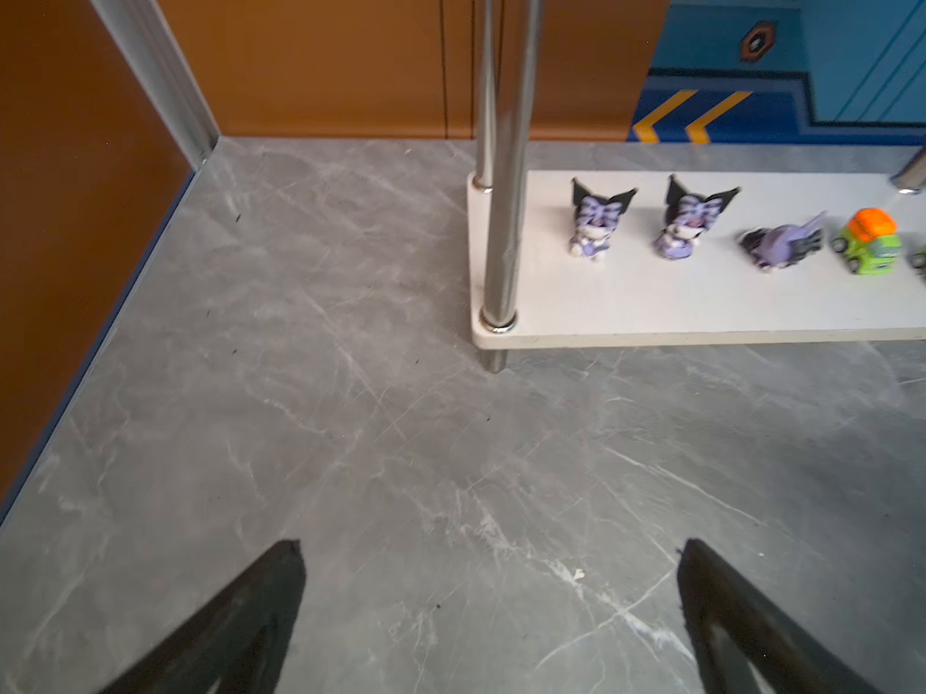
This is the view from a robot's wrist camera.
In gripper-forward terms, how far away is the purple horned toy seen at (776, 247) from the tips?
25.7 cm.
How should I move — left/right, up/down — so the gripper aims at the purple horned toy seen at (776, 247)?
23.6 cm to the right / 0.7 cm up.
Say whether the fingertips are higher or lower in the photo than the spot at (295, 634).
Higher.
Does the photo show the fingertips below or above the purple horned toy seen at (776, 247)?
Below.
